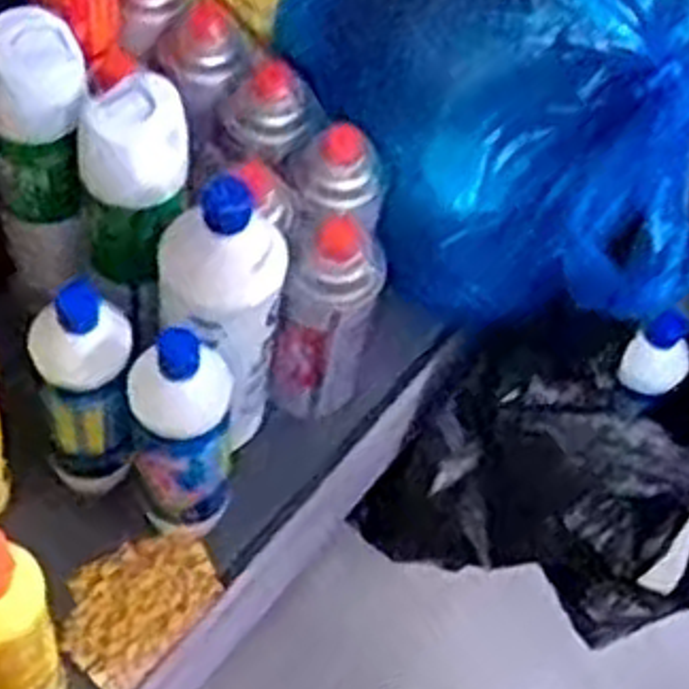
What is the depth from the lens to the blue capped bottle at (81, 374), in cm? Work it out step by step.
Edges: (82, 278), (82, 494)
Actual size across the line of sight ~ 13.5 cm
Apparent size = 494 - 278 = 216 px
Focal length ~ 1320 px
Depth = focal length * actual size / apparent size = 1320 * 13.5 / 216 = 82.5 cm
